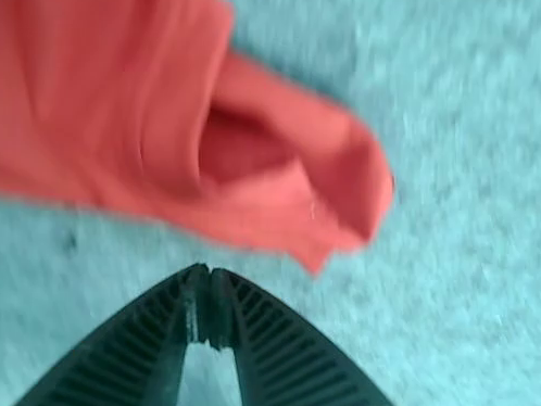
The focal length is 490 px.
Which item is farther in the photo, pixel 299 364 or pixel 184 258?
pixel 184 258

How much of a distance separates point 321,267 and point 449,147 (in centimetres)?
7.6

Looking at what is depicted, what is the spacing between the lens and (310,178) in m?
0.208

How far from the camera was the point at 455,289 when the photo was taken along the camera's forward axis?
0.228 meters

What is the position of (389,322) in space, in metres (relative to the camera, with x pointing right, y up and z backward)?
(0.055, -0.056, -0.233)

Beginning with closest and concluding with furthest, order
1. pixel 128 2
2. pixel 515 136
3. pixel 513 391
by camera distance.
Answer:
1. pixel 128 2
2. pixel 515 136
3. pixel 513 391

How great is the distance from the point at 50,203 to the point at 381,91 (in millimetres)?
151

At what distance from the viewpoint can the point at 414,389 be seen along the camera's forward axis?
0.243m

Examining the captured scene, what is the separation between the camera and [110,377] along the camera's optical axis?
9.0 centimetres

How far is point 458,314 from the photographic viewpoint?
232 millimetres

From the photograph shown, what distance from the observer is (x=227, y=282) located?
0.123 meters

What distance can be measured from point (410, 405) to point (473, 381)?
0.105ft

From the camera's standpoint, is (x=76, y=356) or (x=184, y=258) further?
(x=184, y=258)

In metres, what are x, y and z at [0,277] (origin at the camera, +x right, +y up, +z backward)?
(-0.124, -0.034, -0.227)

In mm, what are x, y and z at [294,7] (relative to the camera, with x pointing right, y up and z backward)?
(10, 78, -194)

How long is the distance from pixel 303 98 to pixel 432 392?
15.5 centimetres

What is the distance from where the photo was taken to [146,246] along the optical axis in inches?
8.75

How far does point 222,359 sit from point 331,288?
0.209 feet

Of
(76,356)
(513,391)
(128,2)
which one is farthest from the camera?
(513,391)

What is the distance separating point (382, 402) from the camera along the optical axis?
3.34 inches

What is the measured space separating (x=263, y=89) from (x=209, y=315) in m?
0.103

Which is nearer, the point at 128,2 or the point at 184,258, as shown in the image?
the point at 128,2

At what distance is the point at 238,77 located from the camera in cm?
19.2
